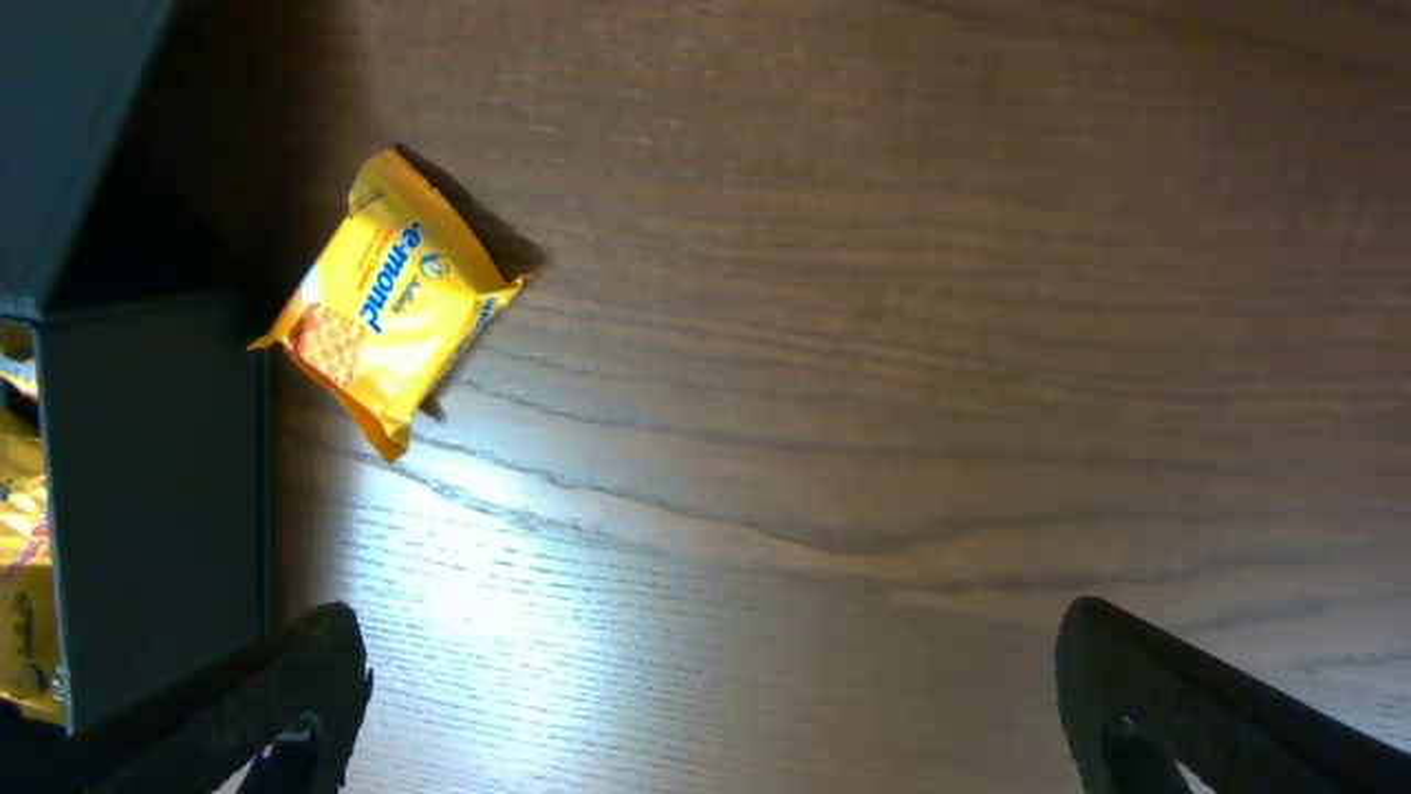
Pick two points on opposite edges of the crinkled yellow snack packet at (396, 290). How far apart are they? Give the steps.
Actual size ≈ 6.9 cm
Edge pixels: (327, 387), (453, 211)
Size in the image = sqrt((453 - 327)^2 + (387 - 211)^2) = 216 px
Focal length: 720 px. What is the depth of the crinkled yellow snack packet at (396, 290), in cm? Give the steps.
Depth = focal length * actual size / size in the image = 720 * 6.9 / 216 = 23.0 cm
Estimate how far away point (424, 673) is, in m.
0.282
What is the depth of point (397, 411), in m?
0.232
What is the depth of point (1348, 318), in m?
0.220
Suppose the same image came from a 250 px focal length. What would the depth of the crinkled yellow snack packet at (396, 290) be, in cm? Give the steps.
Depth = focal length * actual size / size in the image = 250 * 6.9 / 216 = 8.0 cm
